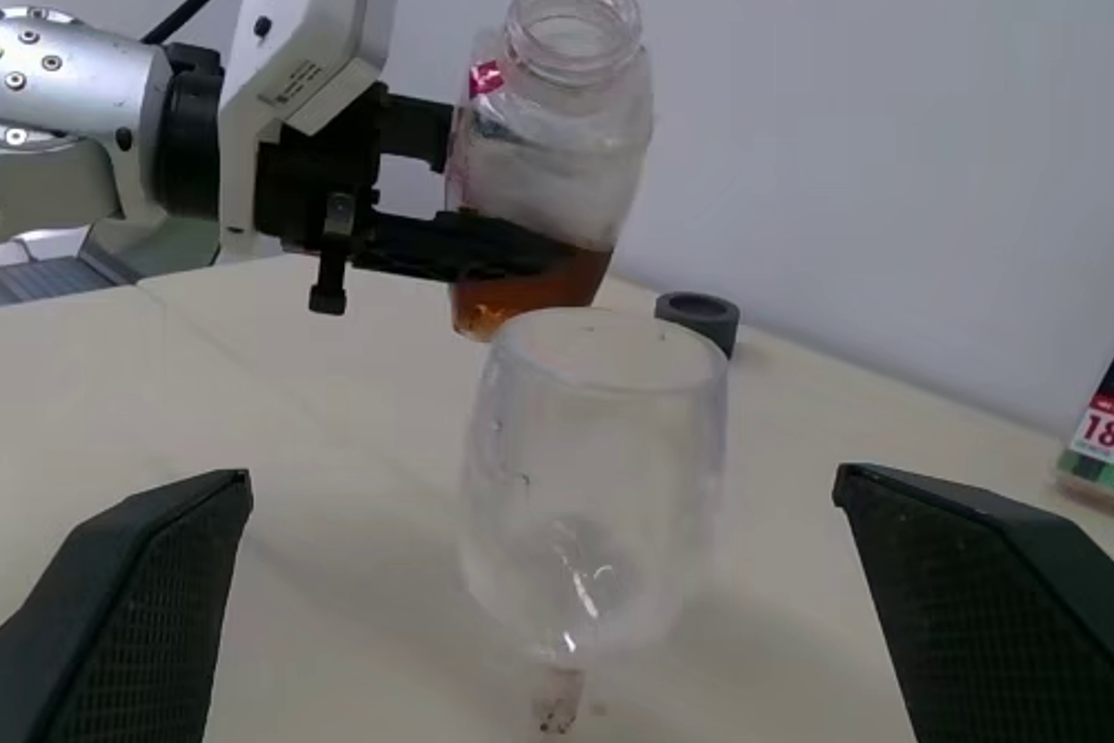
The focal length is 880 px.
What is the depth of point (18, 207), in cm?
27.6
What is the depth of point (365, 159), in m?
0.269
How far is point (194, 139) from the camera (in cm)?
27.3
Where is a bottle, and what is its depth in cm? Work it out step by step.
Position in the image: (545, 156)
Endpoints: (453, 133), (636, 180)
Apparent span = sqrt((636 - 453)^2 + (180 - 133)^2) = 189 px
True span ≈ 5.8 cm
Depth = focal length * true span / apparent span = 880 * 5.8 / 189 = 27.0 cm
